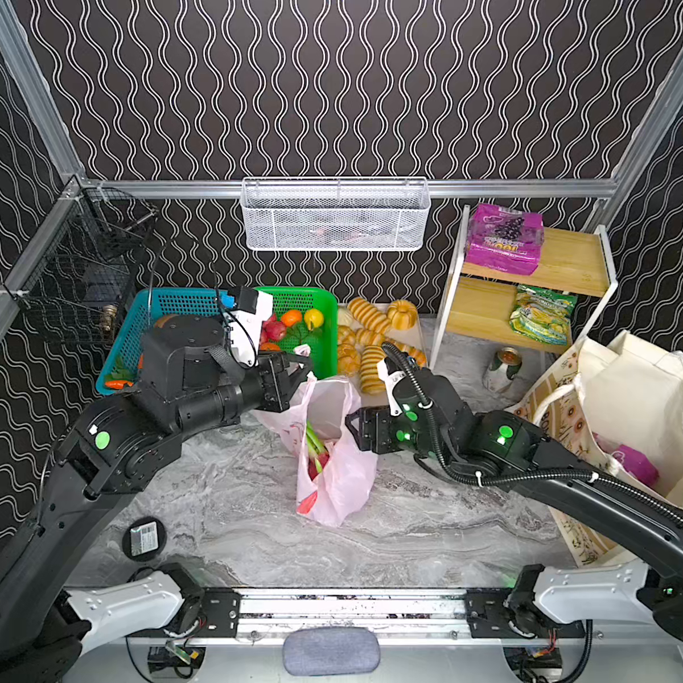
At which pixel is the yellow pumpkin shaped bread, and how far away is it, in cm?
(402, 315), 118.1 cm
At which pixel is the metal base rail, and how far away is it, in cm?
(479, 616), 75.2 cm
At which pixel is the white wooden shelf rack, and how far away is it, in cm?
(577, 263), 87.1 cm
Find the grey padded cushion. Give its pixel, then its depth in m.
(305, 648), 0.703 m
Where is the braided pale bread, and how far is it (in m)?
(347, 337), 1.131 m
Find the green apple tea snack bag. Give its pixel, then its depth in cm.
(543, 315), 97.4 cm
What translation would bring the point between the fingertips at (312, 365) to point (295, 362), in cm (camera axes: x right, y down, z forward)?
-2.1, -0.5, -3.2
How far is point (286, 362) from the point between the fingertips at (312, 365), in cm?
9.3
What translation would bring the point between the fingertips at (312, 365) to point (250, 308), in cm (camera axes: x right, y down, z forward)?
-7.2, -6.8, -7.2
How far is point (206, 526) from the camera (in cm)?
86.4
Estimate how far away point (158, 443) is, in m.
0.382
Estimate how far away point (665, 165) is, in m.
0.835
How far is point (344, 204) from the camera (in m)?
0.604
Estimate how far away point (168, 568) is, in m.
0.672
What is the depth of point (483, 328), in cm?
98.5
